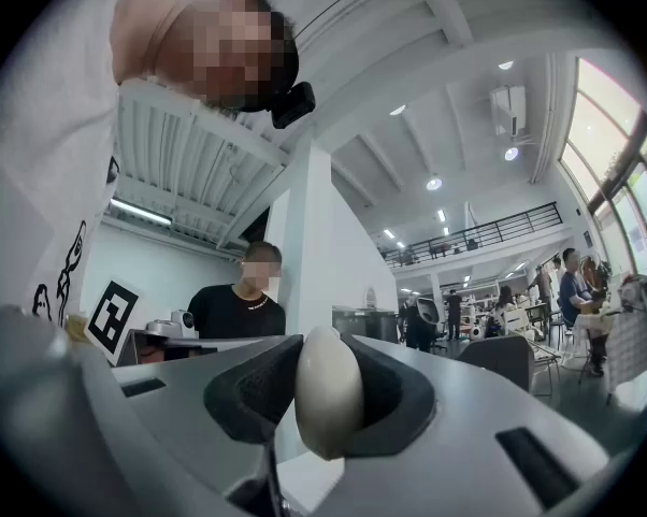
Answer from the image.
Input: How far into the scene is the surface at (411, 132), counting from the camera?
A) 7.12 m
B) 3.37 m
C) 10.34 m
D) 4.90 m
Output: B
Input: nearer the camera? the surface at (397, 117) or the surface at (338, 362)
A) the surface at (397, 117)
B) the surface at (338, 362)
Output: B
Input: Out of the surface at (351, 298) and the surface at (441, 259), which is closer in?
A) the surface at (351, 298)
B) the surface at (441, 259)
Output: A
Input: How much distance separates the camera from the surface at (348, 263)?
A) 2.67 m
B) 4.30 m
Output: A
